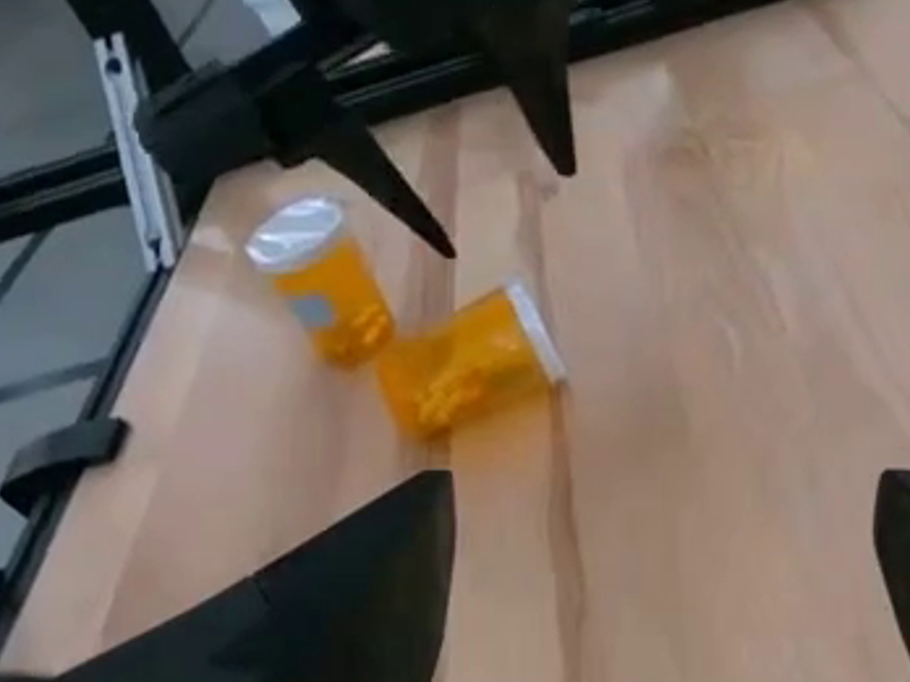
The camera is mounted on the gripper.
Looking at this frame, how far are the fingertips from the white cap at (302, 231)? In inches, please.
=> 11.7
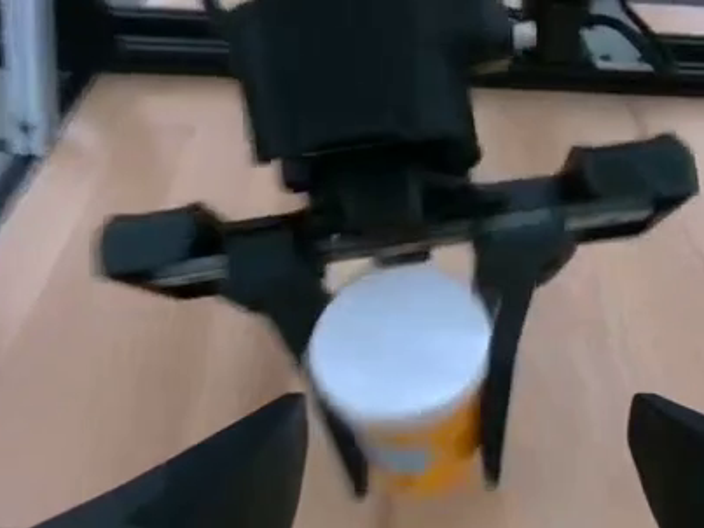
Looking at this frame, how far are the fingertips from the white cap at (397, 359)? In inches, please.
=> 1.2
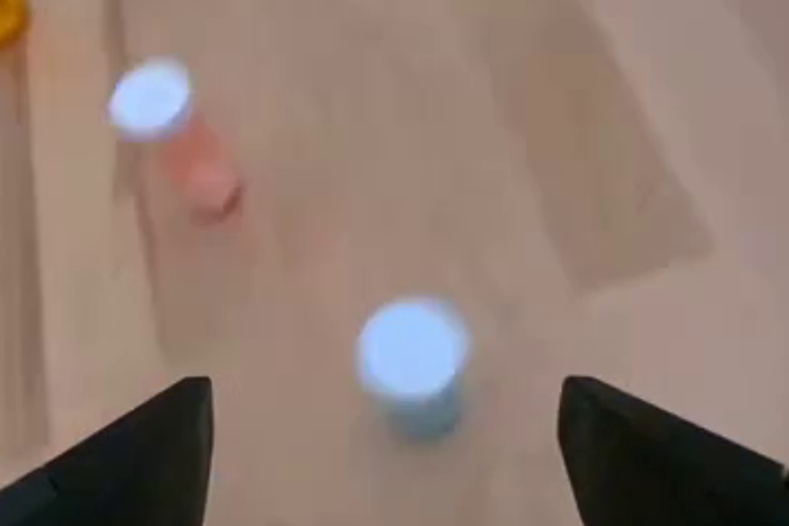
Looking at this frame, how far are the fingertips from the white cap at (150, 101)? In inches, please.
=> 6.0
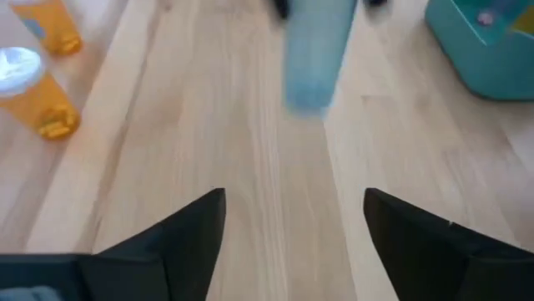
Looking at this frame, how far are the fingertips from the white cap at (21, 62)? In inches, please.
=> 9.0
